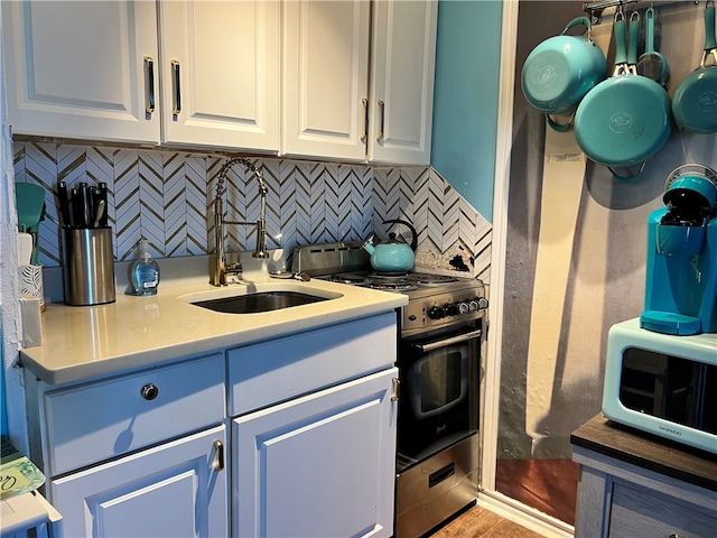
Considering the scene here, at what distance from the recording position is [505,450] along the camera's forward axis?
2221 millimetres

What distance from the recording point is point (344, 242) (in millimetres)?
2414

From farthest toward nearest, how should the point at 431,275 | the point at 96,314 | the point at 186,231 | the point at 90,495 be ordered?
the point at 431,275 > the point at 186,231 > the point at 96,314 > the point at 90,495

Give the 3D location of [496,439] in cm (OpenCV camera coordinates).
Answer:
(59, 73, 224)

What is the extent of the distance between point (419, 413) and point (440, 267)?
2.30 feet

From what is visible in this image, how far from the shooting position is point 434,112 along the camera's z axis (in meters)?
2.32

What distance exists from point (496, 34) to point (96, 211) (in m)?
1.62

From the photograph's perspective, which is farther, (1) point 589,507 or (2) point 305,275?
(2) point 305,275

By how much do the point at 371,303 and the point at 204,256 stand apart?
69cm

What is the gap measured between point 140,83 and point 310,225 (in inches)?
41.2

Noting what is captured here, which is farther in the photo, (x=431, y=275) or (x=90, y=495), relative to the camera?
(x=431, y=275)

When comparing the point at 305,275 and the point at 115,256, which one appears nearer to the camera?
the point at 115,256

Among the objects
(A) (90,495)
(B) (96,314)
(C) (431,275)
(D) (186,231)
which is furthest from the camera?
(C) (431,275)

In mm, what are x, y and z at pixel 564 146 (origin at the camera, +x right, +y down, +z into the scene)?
(755, -450, 1938)

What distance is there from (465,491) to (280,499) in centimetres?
103

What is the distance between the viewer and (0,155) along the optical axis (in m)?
1.01

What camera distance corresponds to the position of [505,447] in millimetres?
2219

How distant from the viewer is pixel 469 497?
226cm

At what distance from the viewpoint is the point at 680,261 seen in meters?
1.28

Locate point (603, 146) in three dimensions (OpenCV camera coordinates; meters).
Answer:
(0.80, -0.40, 1.72)

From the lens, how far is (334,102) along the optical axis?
6.23ft

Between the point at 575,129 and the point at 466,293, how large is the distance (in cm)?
72

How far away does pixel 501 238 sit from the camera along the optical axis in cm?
216
